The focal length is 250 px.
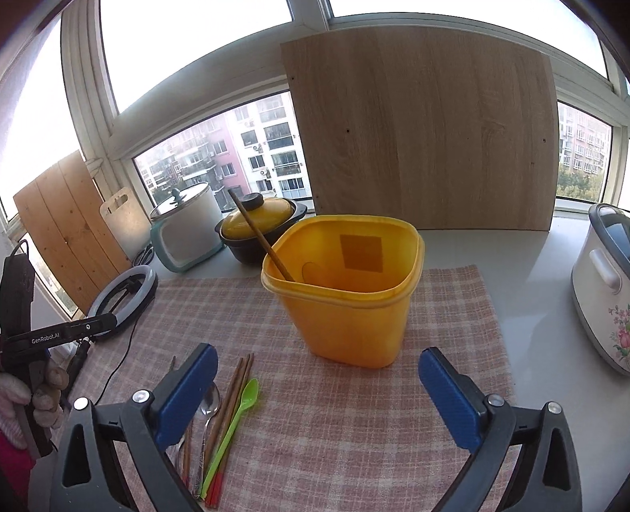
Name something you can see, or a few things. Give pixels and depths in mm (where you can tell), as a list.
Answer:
- rice cooker (606, 288)
- green plastic spoon (238, 412): 238 mm
- metal spoon (208, 408): 249 mm
- yellow tub (346, 300): 176 mm
- leaning wooden board (418, 128): 366 mm

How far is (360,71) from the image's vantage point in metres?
0.334

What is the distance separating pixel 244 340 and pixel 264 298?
0.279 feet

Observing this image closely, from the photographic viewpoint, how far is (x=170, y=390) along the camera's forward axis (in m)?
0.066

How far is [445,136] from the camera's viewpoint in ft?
1.176

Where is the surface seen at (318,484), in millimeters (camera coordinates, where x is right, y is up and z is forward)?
(3, -223, 164)

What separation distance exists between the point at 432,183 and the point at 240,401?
0.472 meters

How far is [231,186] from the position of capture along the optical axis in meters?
0.652

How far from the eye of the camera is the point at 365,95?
1.168 ft

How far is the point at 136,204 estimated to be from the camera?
0.657 meters

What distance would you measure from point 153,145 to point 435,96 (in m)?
0.727

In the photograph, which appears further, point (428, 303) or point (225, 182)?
point (225, 182)

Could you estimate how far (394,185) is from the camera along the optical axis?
0.434 m

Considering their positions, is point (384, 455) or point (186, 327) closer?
point (384, 455)

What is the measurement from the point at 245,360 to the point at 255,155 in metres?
0.493

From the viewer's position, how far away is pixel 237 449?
20.5 cm

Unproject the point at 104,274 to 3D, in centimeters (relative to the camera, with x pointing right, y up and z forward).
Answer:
(-63.0, -4.0, 53.4)

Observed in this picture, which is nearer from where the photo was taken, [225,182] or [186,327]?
[186,327]
